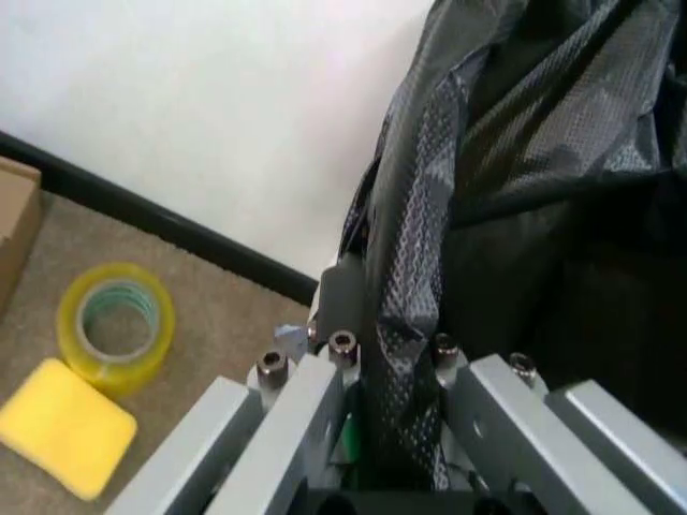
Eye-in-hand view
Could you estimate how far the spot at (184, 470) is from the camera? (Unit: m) 0.06 m.
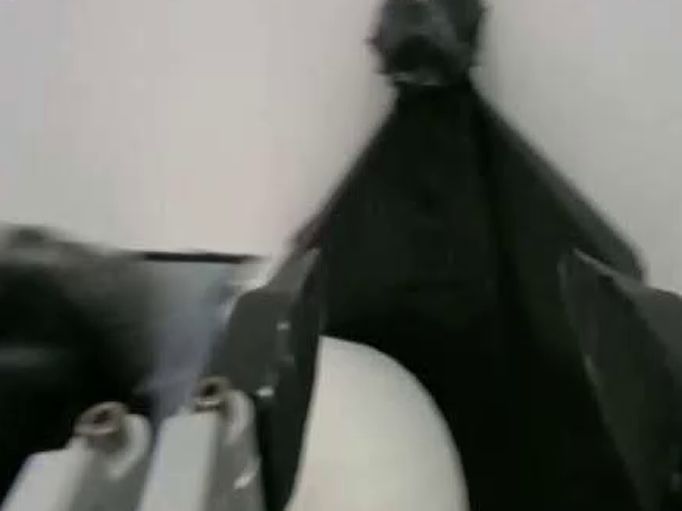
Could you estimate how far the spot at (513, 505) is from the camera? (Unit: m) 0.41 m.
